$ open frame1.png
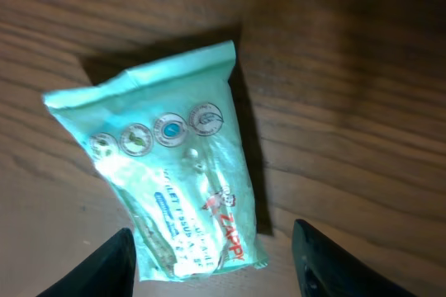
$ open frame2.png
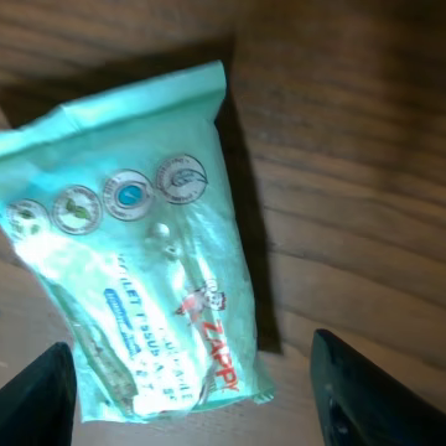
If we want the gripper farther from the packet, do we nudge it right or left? right
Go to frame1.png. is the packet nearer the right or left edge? left
